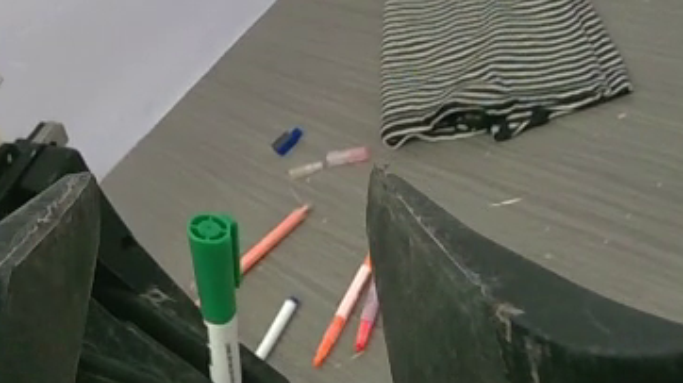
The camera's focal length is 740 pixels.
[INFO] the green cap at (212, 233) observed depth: 0.20 metres
